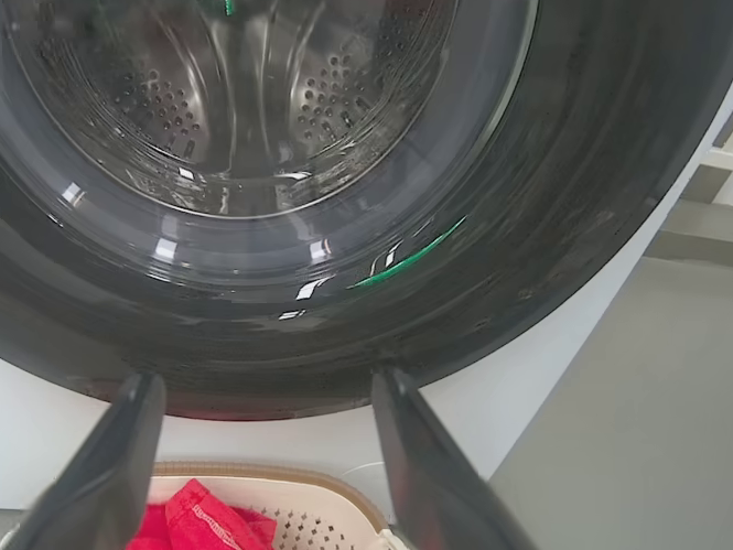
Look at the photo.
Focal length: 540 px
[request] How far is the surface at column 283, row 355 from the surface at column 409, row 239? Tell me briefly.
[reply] Around 4.4 in.
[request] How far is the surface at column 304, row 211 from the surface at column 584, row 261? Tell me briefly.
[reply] Around 6.9 in.
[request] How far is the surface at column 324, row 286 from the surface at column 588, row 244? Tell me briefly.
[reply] Around 6.3 in.
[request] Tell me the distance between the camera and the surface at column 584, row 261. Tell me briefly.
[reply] That's 13.7 in.
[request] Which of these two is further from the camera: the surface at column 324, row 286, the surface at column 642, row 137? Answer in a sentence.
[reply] The surface at column 324, row 286 is the more distant one.
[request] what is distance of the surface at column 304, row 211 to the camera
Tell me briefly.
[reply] It's roughly 14.6 in from the lens.
